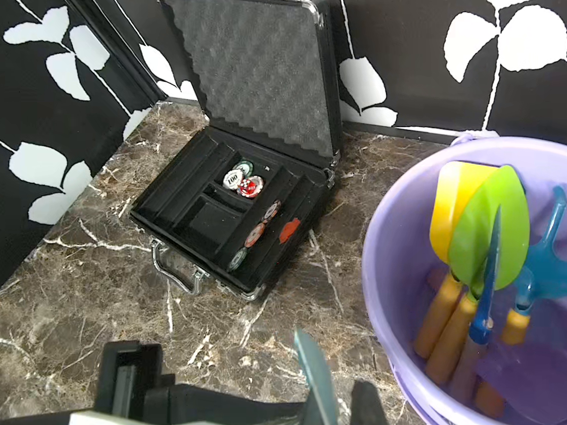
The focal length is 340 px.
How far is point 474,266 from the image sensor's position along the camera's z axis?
267mm

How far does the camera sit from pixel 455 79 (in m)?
0.438

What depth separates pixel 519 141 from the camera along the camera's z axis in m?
0.250

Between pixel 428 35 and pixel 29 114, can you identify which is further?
pixel 29 114

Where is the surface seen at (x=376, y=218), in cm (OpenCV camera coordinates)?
(7.6, 0.5, 26.4)

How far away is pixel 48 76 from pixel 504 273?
80.7cm

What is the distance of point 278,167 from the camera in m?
0.555

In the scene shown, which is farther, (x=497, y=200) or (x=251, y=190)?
(x=251, y=190)

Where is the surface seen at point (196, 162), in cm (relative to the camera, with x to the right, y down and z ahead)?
(-15.1, -8.6, 64.7)

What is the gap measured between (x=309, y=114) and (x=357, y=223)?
159 mm

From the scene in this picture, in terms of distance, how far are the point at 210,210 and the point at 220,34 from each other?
9.77 inches

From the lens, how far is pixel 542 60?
1.173ft

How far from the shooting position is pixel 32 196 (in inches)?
28.60

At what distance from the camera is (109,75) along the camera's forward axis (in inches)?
30.80

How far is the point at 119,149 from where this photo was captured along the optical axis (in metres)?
0.771

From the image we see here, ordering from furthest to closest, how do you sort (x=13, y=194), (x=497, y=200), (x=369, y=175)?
1. (x=13, y=194)
2. (x=369, y=175)
3. (x=497, y=200)

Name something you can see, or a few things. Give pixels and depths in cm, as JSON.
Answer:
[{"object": "yellow shovel", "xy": [450, 206], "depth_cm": 27.1}]

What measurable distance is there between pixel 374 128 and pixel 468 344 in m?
0.374
